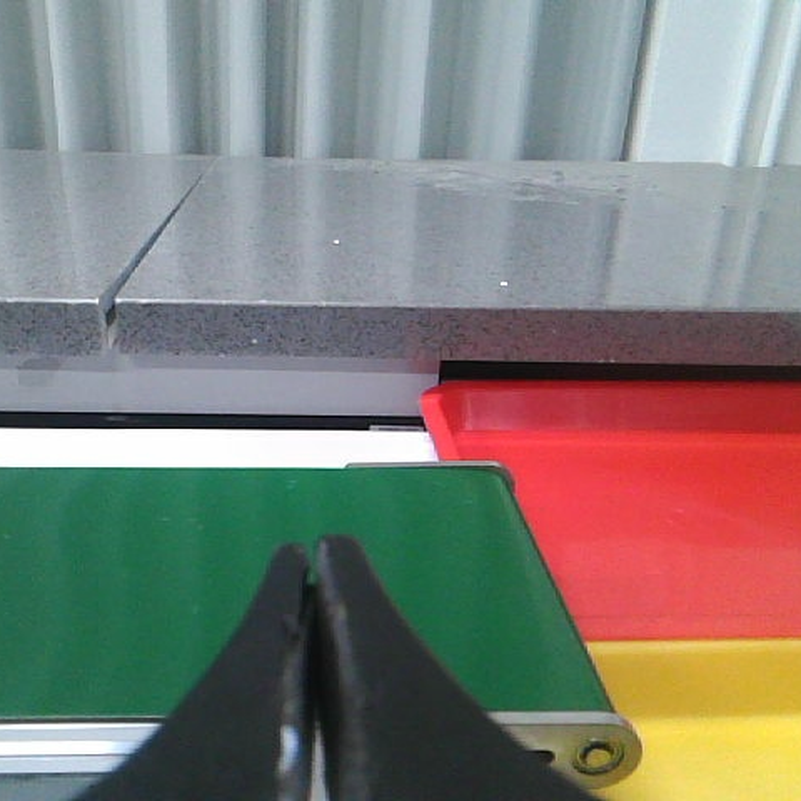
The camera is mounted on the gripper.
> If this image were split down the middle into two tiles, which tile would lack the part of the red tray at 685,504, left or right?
Left.
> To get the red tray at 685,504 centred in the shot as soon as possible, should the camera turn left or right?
Right.
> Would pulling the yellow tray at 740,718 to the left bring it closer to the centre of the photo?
Yes.
